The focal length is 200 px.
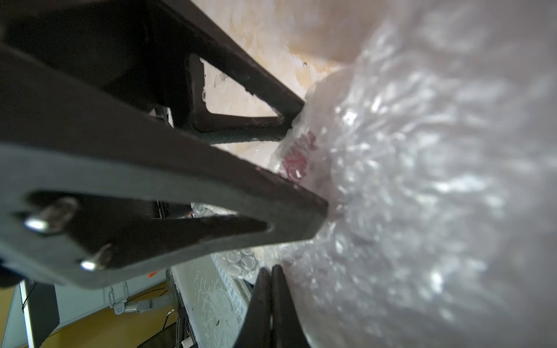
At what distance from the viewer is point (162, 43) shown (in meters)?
0.086

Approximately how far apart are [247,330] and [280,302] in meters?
0.014

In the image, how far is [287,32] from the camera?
0.606 feet

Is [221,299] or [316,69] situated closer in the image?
[316,69]

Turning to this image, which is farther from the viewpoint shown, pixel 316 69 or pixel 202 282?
pixel 202 282

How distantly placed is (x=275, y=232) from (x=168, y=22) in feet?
0.292

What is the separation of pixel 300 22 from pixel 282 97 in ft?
0.393

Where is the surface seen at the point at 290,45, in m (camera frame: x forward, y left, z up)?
(0.183, -0.017, 0.108)

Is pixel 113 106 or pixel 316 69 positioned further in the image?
pixel 316 69

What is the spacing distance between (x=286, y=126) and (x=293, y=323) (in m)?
0.079

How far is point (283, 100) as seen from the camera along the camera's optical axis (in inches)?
3.70

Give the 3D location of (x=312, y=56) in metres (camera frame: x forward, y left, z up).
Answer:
(0.167, -0.034, 0.090)

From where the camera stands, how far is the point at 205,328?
48.8 cm

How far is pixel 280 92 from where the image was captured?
9.2 centimetres

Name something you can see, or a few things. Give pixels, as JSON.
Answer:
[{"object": "bubble wrap", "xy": [422, 181]}]

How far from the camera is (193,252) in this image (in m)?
0.068

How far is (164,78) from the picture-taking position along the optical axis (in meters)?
0.096

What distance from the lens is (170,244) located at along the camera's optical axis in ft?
0.218
